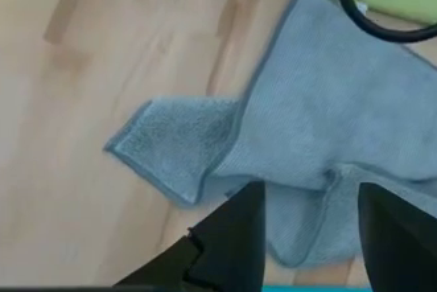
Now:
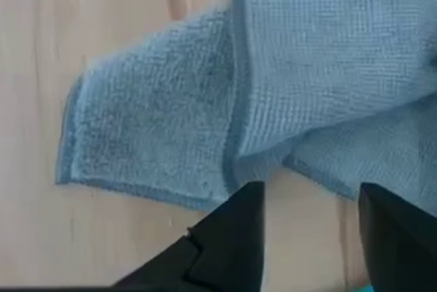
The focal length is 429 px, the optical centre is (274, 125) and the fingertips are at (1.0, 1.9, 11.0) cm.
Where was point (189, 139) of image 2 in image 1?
[185, 157]
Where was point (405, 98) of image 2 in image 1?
[304, 185]
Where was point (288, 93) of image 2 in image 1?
[249, 155]
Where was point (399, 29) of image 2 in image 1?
[314, 150]
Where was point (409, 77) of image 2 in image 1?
[310, 175]
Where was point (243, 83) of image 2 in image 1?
[232, 140]
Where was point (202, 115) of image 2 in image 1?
[198, 148]
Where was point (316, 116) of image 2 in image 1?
[257, 172]
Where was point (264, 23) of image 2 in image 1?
[252, 116]
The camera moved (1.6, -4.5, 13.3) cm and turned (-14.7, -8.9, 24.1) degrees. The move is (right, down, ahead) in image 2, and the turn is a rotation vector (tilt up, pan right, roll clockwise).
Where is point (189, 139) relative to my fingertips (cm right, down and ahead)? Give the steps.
In image 1: (185, 157)
Lens distortion: small
Corrected for the turn = (185, 157) rotated by (14.7, 8.9, -24.1) degrees = (249, 69)
Disparity in y = 69 - 139 = -70 px
Pixels from centre = 69 - 125 = -56 px
Depth = (focal length * move down - pixels from centre * move ahead) / disparity = (429 * (-4.5) - (-56) * 13.3) / (-70) = (-1930.5 - (-744.8)) / (-70) = -1185.7 / (-70) = 16.9 cm
Right of the camera = (x - centre x) * depth / focal length = (189 - 274) * 16.9 / 429 = -3.3 cm
Down from the camera = (y - centre y) * depth / focal length = (139 - 125) * 16.9 / 429 = 0.6 cm
From the fingertips = (right, down, depth) - fingertips = (-3.3, 0.6, 16.9) - (1.0, 1.9, 11.0) = (-4.3, -1.3, 5.9) cm
If I closed now, would that point be between the fingertips? no
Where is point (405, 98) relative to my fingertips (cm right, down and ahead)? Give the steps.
In image 1: (304, 185)
Lens distortion: small
Corrected for the turn = (304, 185) rotated by (14.7, 8.9, -24.1) degrees = (370, 45)
Disparity in y = 45 - 98 = -53 px
Pixels from centre = 45 - 125 = -80 px
Depth = (focal length * move down - pixels from centre * move ahead) / disparity = (429 * (-4.5) - (-80) * 13.3) / (-53) = (-1930.5 - (-1064)) / (-53) = -866.5 / (-53) = 16.3 cm
Right of the camera = (x - centre x) * depth / focal length = (405 - 274) * 16.3 / 429 = 5.0 cm
Down from the camera = (y - centre y) * depth / focal length = (98 - 125) * 16.3 / 429 = -1.0 cm
From the fingertips = (right, down, depth) - fingertips = (5.0, -1.0, 16.3) - (1.0, 1.9, 11.0) = (4.0, -2.9, 5.3) cm
If I closed now, would that point be between the fingertips? no
